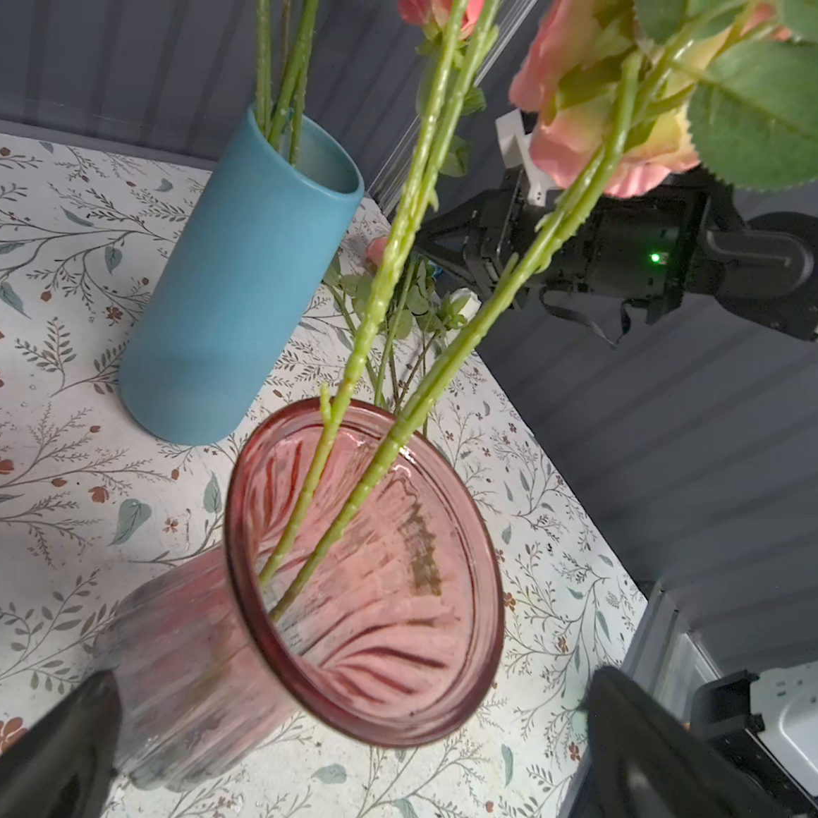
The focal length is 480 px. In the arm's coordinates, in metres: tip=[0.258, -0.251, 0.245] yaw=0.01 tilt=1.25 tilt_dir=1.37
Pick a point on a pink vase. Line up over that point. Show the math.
Pink vase: at (176, 644)
Where the gripper would land: (305, 711)
Error right in the picture: about -0.010 m
Error up in the picture: about 0.038 m
Picture right, in the arm's axes = (cos(yaw), sin(yaw)) = (cos(0.01), sin(0.01)) = (1.000, 0.010)
Picture up, in the arm's axes = (-sin(yaw), cos(yaw)) = (-0.010, 1.000)
Move = error right * picture right + error up * picture up = -0.010 * (1.000, 0.010) + 0.038 * (-0.010, 1.000) = (-0.010, 0.038) m
New position = tip + move = (0.258, -0.251) + (-0.010, 0.038) = (0.248, -0.213) m
Distance to move = sqrt((-0.010)^2 + 0.038^2) = 0.039 m
Already lined up (within 0.02 m)? 0.039 >= 0.02, so no
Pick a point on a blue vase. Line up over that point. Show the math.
Blue vase: at (261, 239)
Where the gripper would land: (305, 711)
Error right in the picture: about -0.027 m
Error up in the picture: about 0.204 m
Picture right, in the arm's axes = (cos(yaw), sin(yaw)) = (cos(0.01), sin(0.01)) = (1.000, 0.010)
Picture up, in the arm's axes = (-sin(yaw), cos(yaw)) = (-0.010, 1.000)
Move = error right * picture right + error up * picture up = -0.027 * (1.000, 0.010) + 0.204 * (-0.010, 1.000) = (-0.029, 0.204) m
New position = tip + move = (0.258, -0.251) + (-0.029, 0.204) = (0.229, -0.047) m
Distance to move = sqrt((-0.029)^2 + 0.204^2) = 0.206 m
Already lined up (within 0.02 m)? 0.206 >= 0.02, so no
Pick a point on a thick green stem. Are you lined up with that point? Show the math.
Thick green stem: at (580, 198)
Where the gripper would land: (305, 711)
Error right in the picture: about 0.036 m
Error up in the picture: about 0.114 m
Picture right, in the arm's axes = (cos(yaw), sin(yaw)) = (cos(0.01), sin(0.01)) = (1.000, 0.010)
Picture up, in the arm's axes = (-sin(yaw), cos(yaw)) = (-0.010, 1.000)
Move = error right * picture right + error up * picture up = 0.036 * (1.000, 0.010) + 0.114 * (-0.010, 1.000) = (0.035, 0.114) m
New position = tip + move = (0.258, -0.251) + (0.035, 0.114) = (0.293, -0.137) m
Distance to move = sqrt(0.035^2 + 0.114^2) = 0.119 m
Lined up (within 0.02 m)? 0.119 >= 0.02, so no
